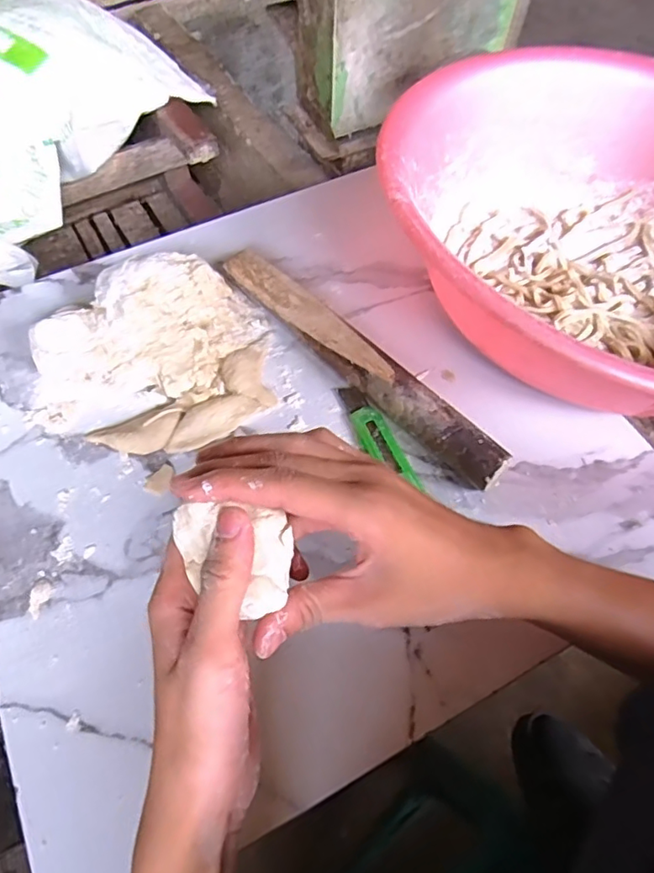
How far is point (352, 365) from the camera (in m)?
0.441
